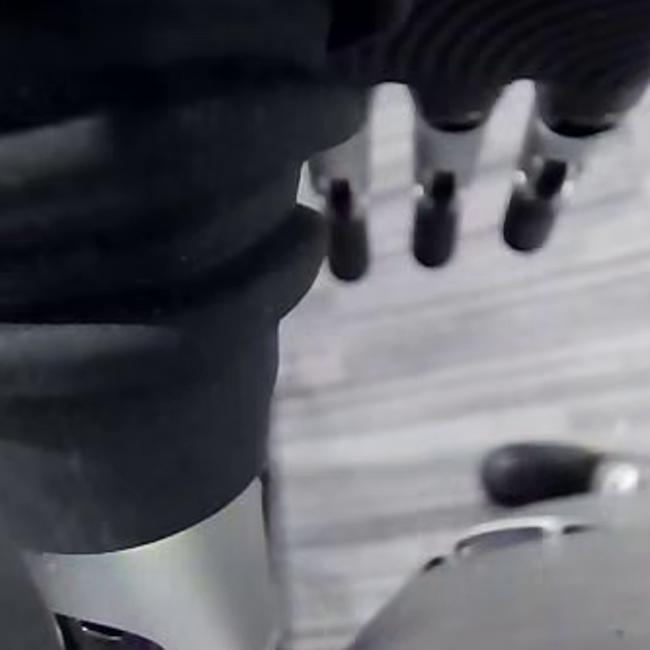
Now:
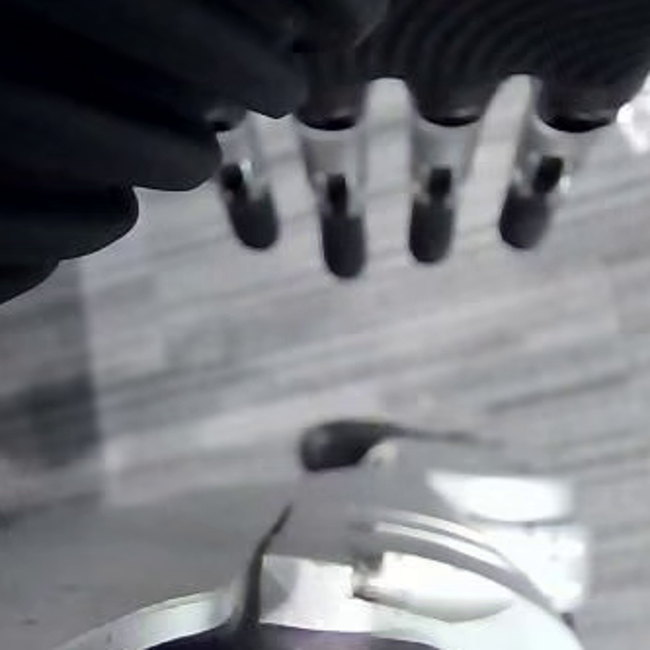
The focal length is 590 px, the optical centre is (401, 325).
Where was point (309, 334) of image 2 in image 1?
[498, 349]
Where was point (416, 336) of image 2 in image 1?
[616, 356]
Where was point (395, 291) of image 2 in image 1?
[593, 308]
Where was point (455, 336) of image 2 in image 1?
out of view
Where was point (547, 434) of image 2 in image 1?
out of view
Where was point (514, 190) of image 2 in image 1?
on the gripper
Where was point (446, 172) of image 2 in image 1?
on the gripper
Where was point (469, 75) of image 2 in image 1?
on the gripper
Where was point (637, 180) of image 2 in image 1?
out of view
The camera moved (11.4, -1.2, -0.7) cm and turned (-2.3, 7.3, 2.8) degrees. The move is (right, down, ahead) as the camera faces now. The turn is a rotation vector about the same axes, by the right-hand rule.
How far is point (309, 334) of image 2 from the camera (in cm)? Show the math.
Same point in image 1: (498, 349)
Lens distortion: small
Corrected for the turn = (498, 349) rotated by (2.3, -7.3, -2.8) degrees = (422, 322)
Shift in x = 422 − 309 = 113 px
Pixels from centre = 422 − 401 = 21 px
Depth = (focal length × move right − pixels from centre × move ahead) ÷ shift = (590 × 11.4 − 21 × (-0.7)) ÷ 113 = (6726 − (-14.7)) ÷ 113 = 6740.7 ÷ 113 = 59.7 cm
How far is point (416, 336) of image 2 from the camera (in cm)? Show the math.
Same point in image 1: (616, 356)
Lens distortion: small
Corrected for the turn = (616, 356) rotated by (2.3, -7.3, -2.8) degrees = (535, 323)
Shift in x = 535 − 416 = 119 px
Pixels from centre = 535 − 401 = 134 px
Depth = (focal length × move right − pixels from centre × move ahead) ÷ shift = (590 × 11.4 − 134 × (-0.7)) ÷ 119 = (6726 − (-93.8)) ÷ 119 = 6819.8 ÷ 119 = 57.3 cm
